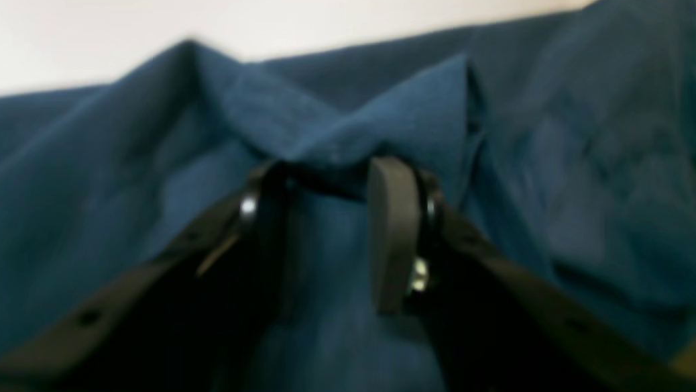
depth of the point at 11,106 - 113 mm
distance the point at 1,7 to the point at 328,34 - 119 mm
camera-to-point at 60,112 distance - 115 mm
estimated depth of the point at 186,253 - 76 mm
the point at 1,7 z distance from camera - 118 mm
